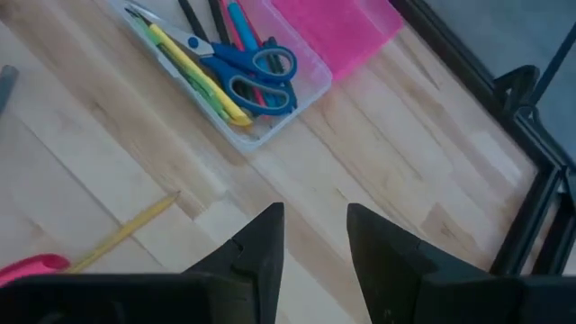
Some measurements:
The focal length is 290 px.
Operator: Going by the image alone, is the yellow marker at (160, 206) on the right or the left of the pink highlighter at (42, 264)?
Robot: right
Operator: Does a forward move of 0.3 m take the gripper's fingertips past the yellow marker at (160, 206)? (Y/N)
Robot: Y
Operator: Which direction in the image, down or up, should the pink highlighter at (42, 264) be moved toward the yellow marker at (160, 206)?
Robot: up
Operator: Would a 0.06 m forward shift leave the gripper's fingertips beyond the pink highlighter at (42, 264)? (Y/N)
Robot: N
